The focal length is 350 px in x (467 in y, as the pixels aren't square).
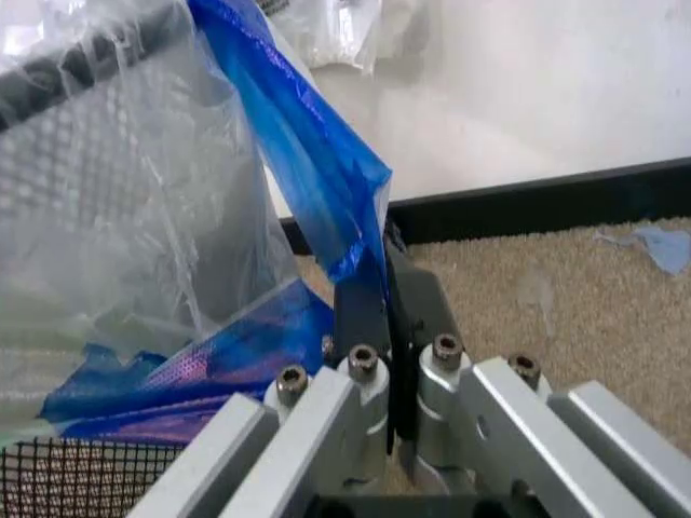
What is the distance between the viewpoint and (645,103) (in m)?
0.327

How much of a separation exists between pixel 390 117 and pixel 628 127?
23.7cm

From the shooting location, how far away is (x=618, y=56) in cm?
31.8

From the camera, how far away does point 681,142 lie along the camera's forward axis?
13.06 inches

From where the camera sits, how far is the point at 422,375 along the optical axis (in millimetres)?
89

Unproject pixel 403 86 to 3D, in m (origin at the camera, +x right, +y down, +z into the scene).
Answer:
(0.068, -0.145, 0.385)

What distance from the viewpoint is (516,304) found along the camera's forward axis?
13.92 inches

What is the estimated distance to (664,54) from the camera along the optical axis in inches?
12.11

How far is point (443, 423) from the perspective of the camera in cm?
8.9

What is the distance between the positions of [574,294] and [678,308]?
7.5cm

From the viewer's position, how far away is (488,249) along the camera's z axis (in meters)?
0.413

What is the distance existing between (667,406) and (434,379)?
28.1cm

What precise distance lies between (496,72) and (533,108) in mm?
48

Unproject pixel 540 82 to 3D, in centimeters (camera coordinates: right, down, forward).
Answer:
(19.8, -13.4, 34.6)

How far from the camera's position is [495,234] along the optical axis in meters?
0.421

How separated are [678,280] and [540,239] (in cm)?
11.9

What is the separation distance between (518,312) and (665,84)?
0.201 m

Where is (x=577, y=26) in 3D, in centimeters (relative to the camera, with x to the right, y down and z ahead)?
(21.6, -16.3, 31.8)
